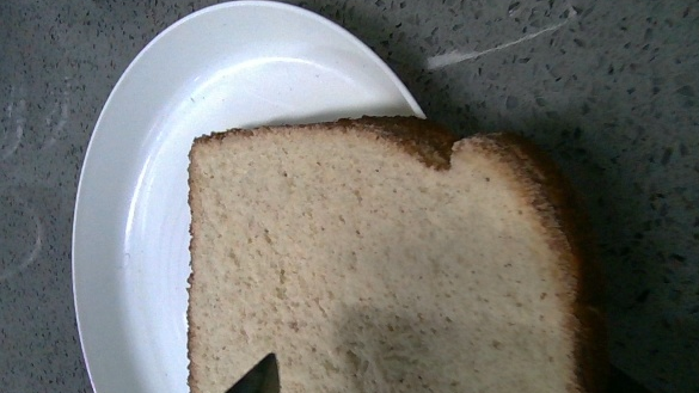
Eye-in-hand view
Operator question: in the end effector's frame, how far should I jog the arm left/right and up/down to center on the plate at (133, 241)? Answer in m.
left: 0.117, then down: 0.026
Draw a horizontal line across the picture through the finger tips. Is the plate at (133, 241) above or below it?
above
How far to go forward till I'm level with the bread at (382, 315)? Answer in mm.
11
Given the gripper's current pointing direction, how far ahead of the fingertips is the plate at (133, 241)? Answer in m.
0.106
